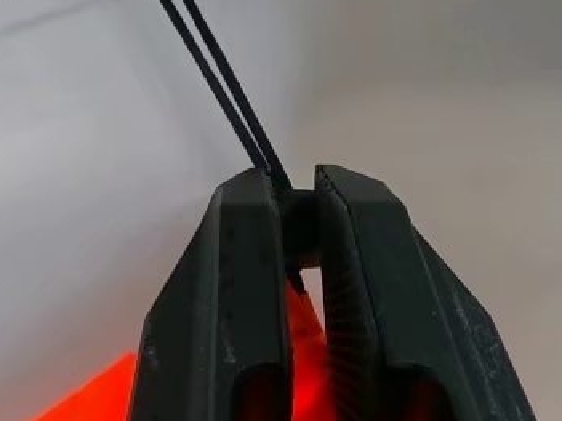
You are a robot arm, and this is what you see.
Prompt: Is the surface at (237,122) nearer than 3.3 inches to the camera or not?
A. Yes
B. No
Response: B. No

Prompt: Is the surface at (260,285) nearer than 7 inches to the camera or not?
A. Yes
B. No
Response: A. Yes

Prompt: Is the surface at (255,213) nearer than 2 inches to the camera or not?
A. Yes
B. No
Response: B. No

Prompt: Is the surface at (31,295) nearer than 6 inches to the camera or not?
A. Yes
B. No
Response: A. Yes

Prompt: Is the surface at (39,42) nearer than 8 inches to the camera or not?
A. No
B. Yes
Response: B. Yes

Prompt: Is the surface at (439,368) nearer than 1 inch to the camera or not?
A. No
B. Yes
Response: A. No

